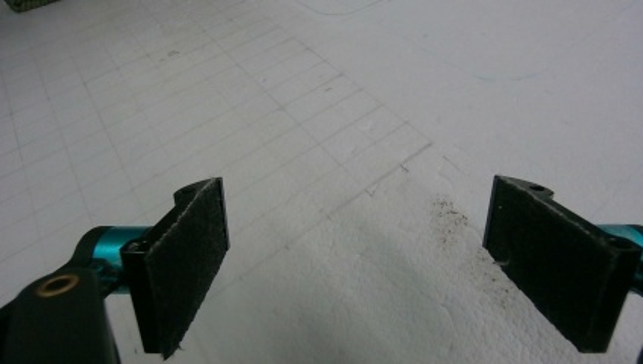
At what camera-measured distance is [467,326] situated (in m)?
0.124

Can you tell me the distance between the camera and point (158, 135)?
19.7cm

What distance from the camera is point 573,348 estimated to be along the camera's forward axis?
0.118 metres

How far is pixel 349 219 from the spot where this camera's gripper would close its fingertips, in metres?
0.044

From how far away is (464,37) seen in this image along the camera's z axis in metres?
0.232

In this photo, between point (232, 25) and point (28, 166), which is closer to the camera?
point (28, 166)

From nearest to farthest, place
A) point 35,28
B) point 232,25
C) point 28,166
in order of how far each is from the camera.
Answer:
point 28,166
point 232,25
point 35,28

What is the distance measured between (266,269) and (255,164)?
60 mm

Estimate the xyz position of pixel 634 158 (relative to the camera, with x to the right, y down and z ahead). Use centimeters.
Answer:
(15.6, -1.1, 16.3)

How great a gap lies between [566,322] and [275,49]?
0.229 metres

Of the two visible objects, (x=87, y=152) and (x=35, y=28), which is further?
(x=35, y=28)

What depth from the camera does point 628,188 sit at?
0.502 feet

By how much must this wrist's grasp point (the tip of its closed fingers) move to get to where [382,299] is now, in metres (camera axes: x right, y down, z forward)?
(0.016, 0.041, 0.020)

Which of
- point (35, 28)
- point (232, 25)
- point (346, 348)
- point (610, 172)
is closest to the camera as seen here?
point (346, 348)

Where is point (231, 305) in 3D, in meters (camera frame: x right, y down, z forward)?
(-0.037, 0.051, 0.136)

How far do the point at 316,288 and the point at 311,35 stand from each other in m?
0.190

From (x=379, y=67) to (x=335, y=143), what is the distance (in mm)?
73

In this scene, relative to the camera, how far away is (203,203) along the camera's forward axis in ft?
0.273

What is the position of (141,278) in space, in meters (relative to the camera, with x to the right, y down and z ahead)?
(-0.034, 0.018, 0.062)

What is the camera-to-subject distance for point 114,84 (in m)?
0.232

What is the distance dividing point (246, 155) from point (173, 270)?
11.9cm

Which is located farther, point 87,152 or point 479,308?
point 87,152

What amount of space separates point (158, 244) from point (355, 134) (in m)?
0.137

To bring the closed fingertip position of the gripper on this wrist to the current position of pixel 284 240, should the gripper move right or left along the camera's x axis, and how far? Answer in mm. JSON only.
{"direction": "left", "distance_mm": 26}

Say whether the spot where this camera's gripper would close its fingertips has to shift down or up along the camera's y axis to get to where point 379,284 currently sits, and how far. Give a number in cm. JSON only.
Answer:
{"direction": "down", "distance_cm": 3.6}

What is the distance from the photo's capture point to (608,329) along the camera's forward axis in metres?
0.064

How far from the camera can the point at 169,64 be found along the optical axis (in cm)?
24.0
